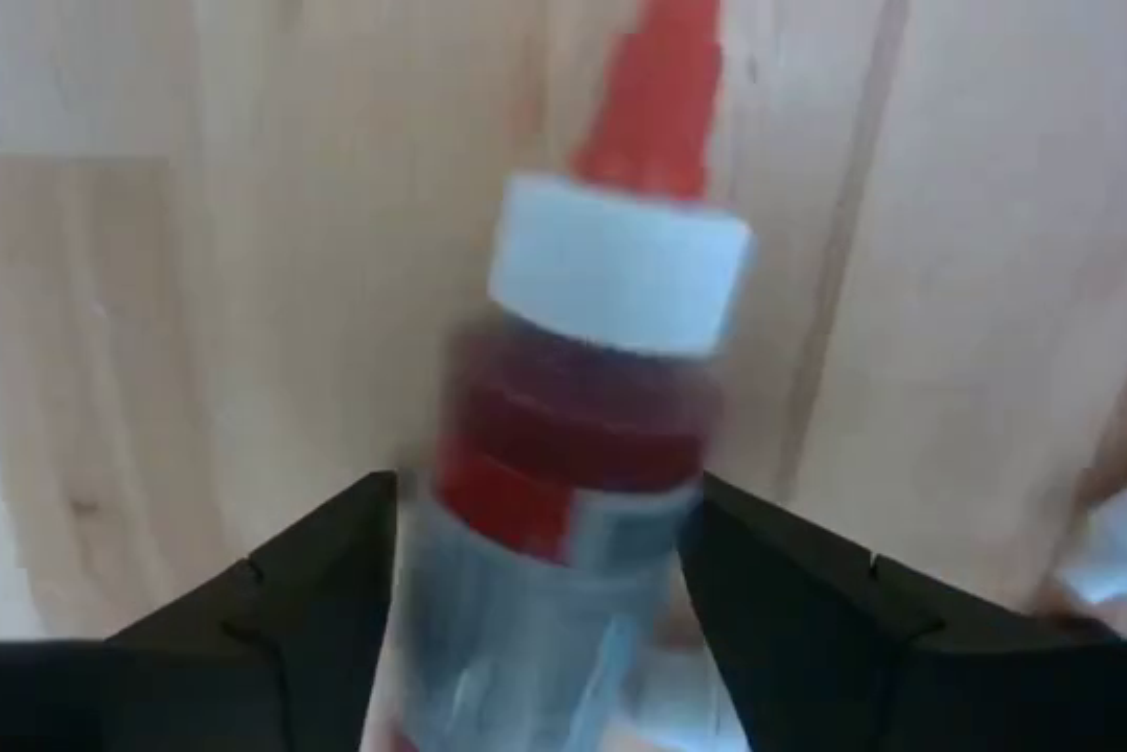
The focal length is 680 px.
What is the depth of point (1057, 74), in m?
0.08
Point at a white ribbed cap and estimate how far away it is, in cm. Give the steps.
Location: (620, 264)
Opposite edges: (497, 244), (734, 292)
Size in the image = √((734 - 497)² + (292 - 244)²) = 242 px
Real size ≈ 3.2 cm
Distance = focal length × real size / size in the image = 680 × 3.2 / 242 = 9.0 cm
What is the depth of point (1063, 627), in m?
0.11
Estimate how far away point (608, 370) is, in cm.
9.1
